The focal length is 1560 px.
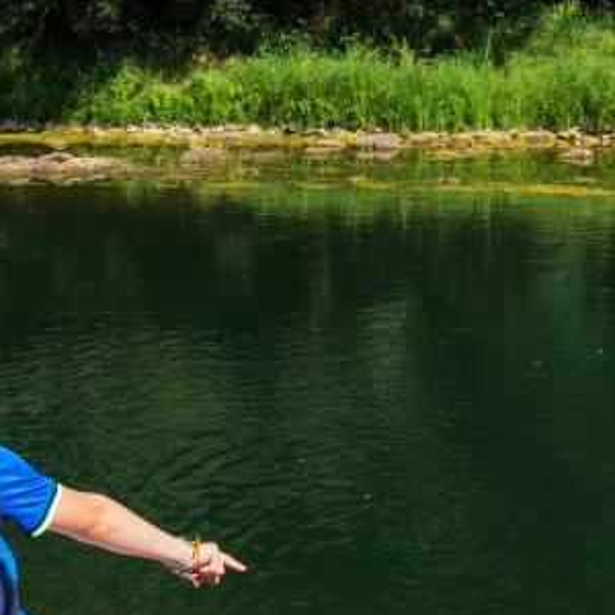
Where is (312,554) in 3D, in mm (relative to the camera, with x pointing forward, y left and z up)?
(6080, -20, -960)

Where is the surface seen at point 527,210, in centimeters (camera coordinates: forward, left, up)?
(1430, -201, 89)

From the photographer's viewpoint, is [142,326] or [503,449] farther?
[142,326]

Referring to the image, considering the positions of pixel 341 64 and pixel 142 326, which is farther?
pixel 341 64

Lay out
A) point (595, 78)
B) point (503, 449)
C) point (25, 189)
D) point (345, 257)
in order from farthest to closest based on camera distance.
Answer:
point (595, 78) → point (25, 189) → point (345, 257) → point (503, 449)

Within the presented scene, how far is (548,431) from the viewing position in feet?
24.8

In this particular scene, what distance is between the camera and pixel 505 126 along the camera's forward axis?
20691mm

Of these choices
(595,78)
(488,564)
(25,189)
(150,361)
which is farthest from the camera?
(595,78)

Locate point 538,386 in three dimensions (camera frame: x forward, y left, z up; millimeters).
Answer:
(8395, -1236, -423)

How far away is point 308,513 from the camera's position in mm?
6514

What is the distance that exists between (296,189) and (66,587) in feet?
34.9

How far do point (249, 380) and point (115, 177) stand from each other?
9212 millimetres

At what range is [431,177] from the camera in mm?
16737

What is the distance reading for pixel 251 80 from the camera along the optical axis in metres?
22.1

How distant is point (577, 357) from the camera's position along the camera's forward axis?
29.5ft

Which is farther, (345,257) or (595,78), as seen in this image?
(595,78)

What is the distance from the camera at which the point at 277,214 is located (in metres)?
14.4

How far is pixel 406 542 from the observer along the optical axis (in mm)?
6193

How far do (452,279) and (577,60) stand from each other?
436 inches

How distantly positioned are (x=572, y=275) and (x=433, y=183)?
5.07m

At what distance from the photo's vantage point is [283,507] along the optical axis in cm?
659

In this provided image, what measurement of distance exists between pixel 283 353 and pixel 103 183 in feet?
26.7

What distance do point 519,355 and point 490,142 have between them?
11072 millimetres
